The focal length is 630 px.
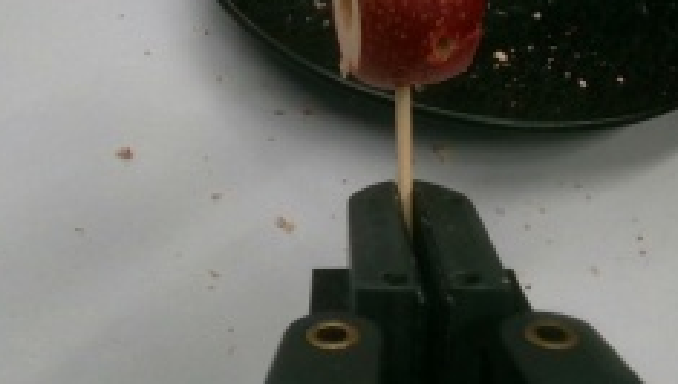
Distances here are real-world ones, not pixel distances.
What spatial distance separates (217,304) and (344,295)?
0.08 m

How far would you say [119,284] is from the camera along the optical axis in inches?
6.35

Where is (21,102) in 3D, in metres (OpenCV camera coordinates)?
(-0.101, -0.029, 0.200)

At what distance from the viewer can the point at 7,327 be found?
0.15 meters

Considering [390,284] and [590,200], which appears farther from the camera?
[590,200]

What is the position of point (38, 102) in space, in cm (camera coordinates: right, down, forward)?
(-9.6, -2.9, 20.0)

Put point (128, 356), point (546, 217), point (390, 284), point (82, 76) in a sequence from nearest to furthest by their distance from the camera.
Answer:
point (390, 284)
point (128, 356)
point (546, 217)
point (82, 76)

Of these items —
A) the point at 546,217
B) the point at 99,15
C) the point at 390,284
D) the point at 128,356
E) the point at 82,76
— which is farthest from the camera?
the point at 99,15

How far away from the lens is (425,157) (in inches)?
7.86

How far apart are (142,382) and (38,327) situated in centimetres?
3.0

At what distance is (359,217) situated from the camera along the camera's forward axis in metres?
0.10

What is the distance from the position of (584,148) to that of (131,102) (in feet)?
0.49

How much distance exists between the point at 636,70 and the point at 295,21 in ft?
0.38

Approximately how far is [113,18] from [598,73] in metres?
0.17

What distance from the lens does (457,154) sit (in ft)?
0.66

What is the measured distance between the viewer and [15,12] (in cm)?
22.8

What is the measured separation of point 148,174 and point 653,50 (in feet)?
0.58

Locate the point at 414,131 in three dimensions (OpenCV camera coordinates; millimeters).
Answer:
(25, -20, 206)

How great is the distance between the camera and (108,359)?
0.15m

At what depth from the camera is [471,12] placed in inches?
3.15

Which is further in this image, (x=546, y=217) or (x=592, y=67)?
(x=592, y=67)

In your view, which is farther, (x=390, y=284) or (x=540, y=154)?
(x=540, y=154)

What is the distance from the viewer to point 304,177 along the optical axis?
19.0 centimetres
